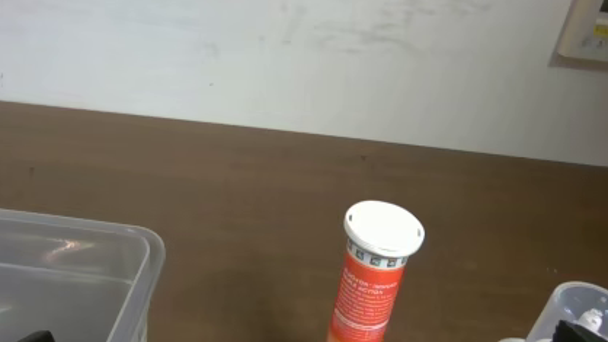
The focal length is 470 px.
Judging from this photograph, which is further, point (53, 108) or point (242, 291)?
point (53, 108)

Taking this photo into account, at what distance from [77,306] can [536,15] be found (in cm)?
60.2

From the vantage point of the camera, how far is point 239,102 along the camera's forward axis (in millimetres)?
623

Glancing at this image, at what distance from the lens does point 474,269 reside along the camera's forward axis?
16.59 inches

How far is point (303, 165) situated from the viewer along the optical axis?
0.559 m

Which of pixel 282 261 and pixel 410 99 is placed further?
pixel 410 99

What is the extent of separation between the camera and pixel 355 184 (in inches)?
21.08

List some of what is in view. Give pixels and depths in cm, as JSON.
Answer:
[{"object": "white cap", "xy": [384, 227], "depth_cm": 20.5}]

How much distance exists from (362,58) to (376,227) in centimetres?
44.0

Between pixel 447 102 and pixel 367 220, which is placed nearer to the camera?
pixel 367 220

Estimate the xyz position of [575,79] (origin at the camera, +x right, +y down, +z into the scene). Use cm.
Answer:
(36.1, -12.2, 64.3)

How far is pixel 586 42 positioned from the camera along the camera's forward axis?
0.623 metres

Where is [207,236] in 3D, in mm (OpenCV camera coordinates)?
(-85, 58, 411)

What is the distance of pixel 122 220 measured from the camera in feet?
1.357

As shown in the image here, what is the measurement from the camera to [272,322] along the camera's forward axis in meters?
0.332

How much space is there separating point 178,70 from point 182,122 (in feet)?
0.223

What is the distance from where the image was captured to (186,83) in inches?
23.93

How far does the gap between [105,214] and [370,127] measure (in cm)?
37.1
